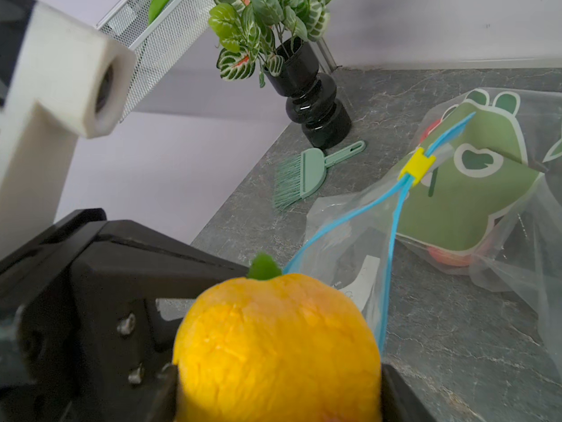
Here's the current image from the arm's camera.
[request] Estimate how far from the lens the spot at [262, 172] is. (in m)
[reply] 0.699 meters
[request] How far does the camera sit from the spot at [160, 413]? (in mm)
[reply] 74 millimeters
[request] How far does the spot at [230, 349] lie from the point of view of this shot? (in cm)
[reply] 7.8 centimeters
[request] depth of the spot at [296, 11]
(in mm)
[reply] 425 millimeters
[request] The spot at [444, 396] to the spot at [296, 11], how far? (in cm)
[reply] 46.5 centimeters
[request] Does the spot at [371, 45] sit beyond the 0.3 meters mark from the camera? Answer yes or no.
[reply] yes
